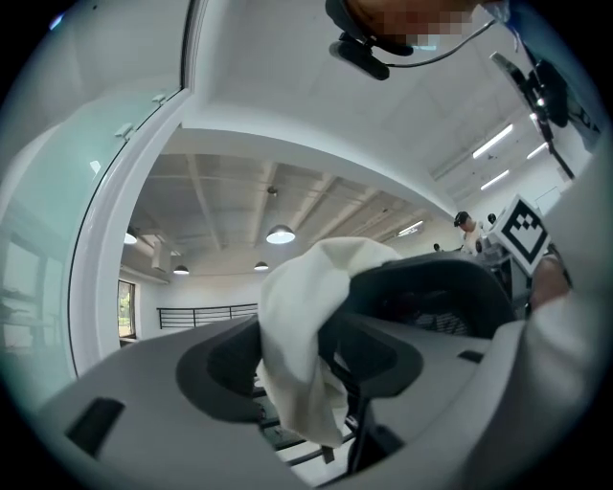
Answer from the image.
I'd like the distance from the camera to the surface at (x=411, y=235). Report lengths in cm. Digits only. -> 572.5
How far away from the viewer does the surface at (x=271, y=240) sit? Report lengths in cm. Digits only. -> 253.0
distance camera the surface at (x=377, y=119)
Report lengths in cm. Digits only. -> 193.6
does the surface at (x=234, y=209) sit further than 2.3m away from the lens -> yes
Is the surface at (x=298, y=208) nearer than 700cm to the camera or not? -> yes
